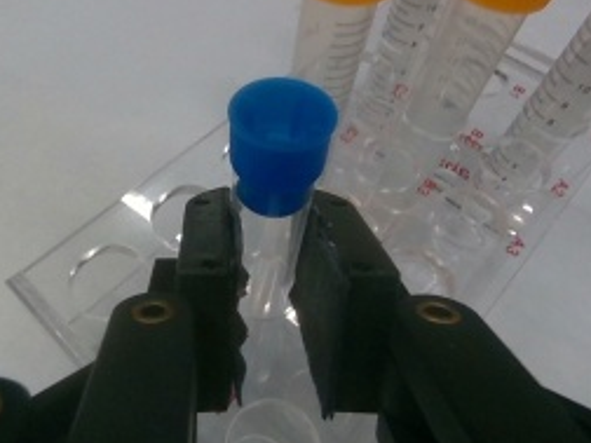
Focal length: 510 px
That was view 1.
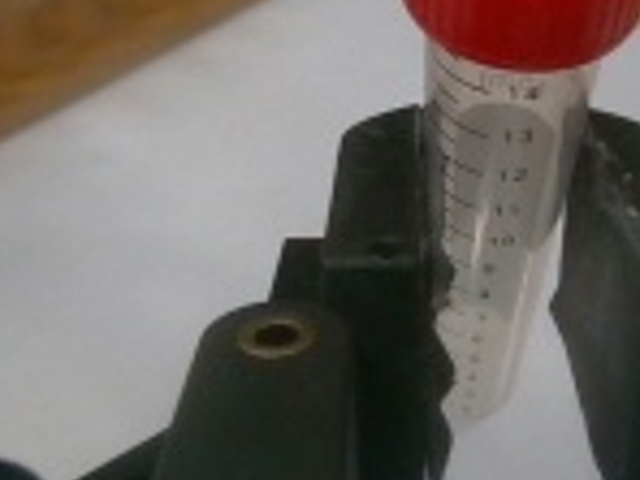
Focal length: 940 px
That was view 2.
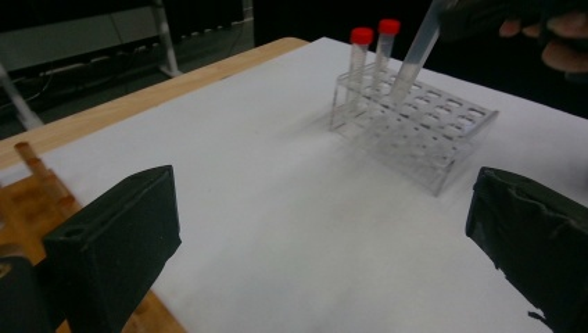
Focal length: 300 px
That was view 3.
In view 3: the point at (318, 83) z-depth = 489 mm
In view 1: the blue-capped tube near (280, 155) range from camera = 64 mm
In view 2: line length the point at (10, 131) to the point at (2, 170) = 20 mm
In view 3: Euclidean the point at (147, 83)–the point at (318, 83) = 1548 mm
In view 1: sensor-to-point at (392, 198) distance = 134 mm
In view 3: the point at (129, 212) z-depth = 67 mm
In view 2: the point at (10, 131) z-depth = 372 mm
